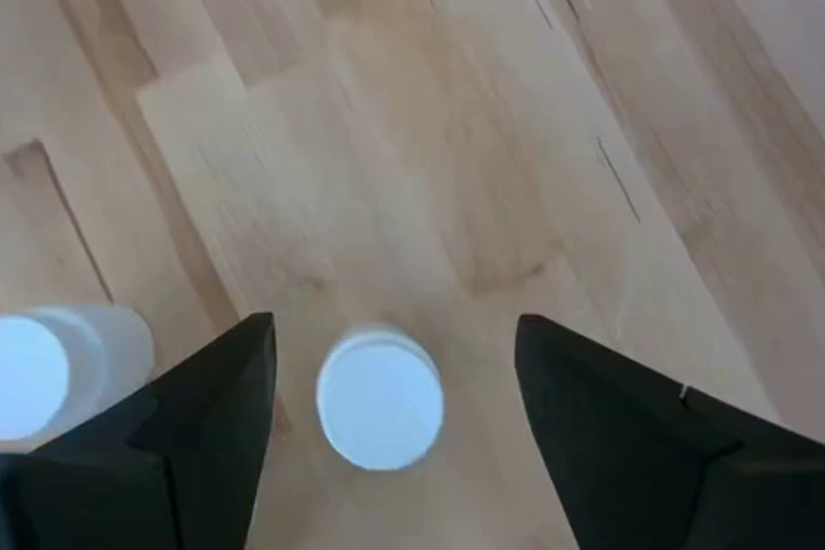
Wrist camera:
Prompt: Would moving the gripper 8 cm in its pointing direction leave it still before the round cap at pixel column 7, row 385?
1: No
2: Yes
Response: 1

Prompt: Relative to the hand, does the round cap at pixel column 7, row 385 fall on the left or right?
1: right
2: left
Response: 2

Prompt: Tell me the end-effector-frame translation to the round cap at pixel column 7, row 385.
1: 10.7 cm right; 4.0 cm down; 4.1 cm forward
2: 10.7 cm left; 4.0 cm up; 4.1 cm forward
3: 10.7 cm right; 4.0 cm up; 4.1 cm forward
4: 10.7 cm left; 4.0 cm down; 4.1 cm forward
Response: 4

